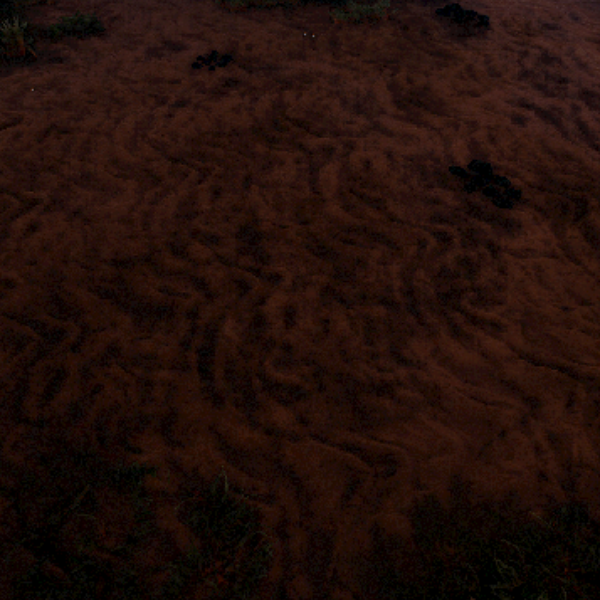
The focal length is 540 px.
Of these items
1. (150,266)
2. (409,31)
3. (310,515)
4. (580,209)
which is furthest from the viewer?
(409,31)

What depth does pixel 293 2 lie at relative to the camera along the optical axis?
7.63 m

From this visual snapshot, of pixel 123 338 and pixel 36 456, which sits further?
pixel 123 338

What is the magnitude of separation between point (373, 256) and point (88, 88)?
364 centimetres

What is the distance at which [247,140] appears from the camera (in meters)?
4.82

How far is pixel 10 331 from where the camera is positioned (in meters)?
3.06

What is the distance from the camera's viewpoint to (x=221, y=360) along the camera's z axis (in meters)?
3.09

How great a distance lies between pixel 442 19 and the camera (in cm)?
772

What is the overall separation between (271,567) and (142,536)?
578 mm

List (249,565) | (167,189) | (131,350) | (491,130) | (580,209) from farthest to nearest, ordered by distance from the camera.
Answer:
(491,130) → (580,209) → (167,189) → (131,350) → (249,565)

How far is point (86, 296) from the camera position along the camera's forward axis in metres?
3.31

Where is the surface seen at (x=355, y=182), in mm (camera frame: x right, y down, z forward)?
(456, -1002, 4516)

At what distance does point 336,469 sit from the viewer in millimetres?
2722

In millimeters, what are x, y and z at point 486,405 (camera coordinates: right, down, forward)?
(999, 561, 3060)

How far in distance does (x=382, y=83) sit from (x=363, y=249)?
292 cm

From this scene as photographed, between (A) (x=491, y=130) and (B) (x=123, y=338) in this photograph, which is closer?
(B) (x=123, y=338)

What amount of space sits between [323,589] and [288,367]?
1129 millimetres

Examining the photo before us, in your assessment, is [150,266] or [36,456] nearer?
[36,456]

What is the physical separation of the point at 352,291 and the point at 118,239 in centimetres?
169

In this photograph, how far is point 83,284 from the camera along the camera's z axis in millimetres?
3397

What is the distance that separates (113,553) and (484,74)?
6225mm

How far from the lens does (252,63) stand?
240 inches

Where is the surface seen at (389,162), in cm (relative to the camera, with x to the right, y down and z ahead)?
(78, -124, 478)
